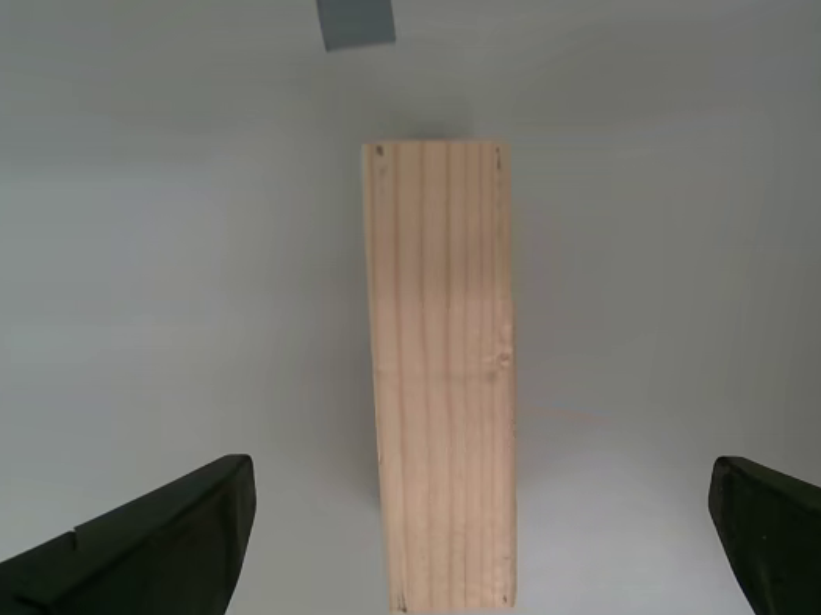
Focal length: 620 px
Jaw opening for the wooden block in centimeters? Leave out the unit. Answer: 3.5
